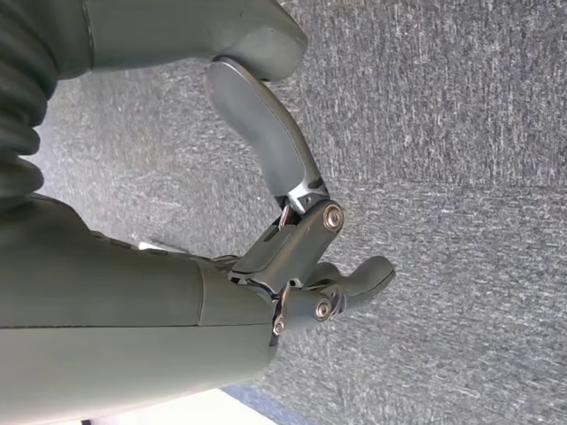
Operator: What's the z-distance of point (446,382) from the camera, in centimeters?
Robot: About 62.7 centimeters.
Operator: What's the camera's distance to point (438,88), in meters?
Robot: It's about 0.506 meters away.
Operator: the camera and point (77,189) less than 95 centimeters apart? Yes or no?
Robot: No
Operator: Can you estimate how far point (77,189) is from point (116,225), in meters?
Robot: Roughly 0.274 meters.
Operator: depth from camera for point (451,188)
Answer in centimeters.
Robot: Maybe 53.3 centimeters.
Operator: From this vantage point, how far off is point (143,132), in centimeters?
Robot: It's about 104.9 centimeters away.
